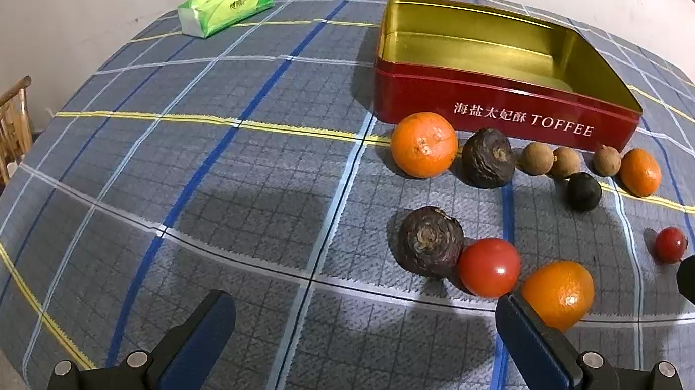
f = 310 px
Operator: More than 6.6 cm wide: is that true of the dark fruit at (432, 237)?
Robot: no
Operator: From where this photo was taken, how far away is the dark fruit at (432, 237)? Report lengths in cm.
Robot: It's roughly 15 cm from the lens.
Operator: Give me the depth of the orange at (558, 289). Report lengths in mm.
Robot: The depth is 119 mm.
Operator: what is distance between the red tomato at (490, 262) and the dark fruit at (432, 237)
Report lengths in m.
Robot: About 0.03 m.
